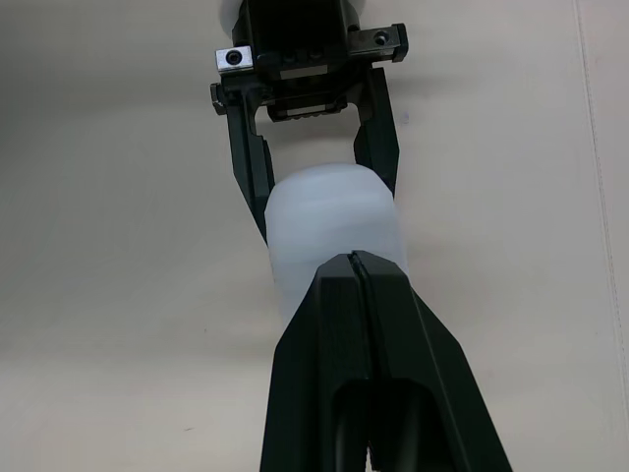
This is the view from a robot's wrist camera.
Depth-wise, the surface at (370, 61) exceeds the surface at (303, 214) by 39 mm.
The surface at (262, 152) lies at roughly 150 mm from the camera.
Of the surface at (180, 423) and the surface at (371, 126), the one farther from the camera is the surface at (180, 423).
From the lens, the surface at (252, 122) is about 156 mm away.
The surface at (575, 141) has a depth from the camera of 235 mm.
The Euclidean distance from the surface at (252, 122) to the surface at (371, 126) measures 48 mm.
